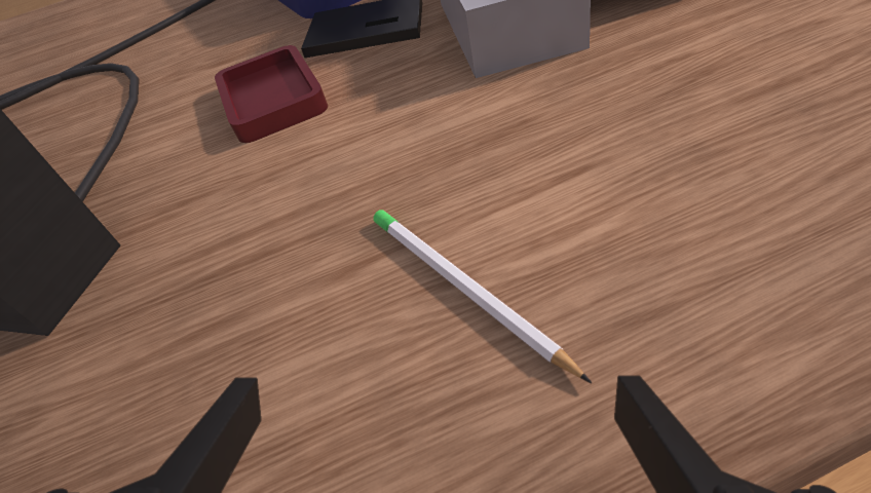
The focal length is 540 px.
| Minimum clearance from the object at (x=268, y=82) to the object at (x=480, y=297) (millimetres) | 115 |
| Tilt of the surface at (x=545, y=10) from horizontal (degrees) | 90 |
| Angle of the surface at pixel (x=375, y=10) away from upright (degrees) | 90 |
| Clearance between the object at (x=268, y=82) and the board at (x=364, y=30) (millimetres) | 6 |
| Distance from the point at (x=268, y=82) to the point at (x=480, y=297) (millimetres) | 248 |
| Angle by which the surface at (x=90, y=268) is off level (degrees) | 90 |
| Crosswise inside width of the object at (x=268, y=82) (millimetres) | 50 |
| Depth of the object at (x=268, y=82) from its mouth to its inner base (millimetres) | 8 |
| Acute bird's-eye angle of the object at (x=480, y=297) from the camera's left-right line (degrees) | 50 |
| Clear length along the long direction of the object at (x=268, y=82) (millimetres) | 74 |
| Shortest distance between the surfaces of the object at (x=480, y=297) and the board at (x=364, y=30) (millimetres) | 185 |
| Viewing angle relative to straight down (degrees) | 44 |
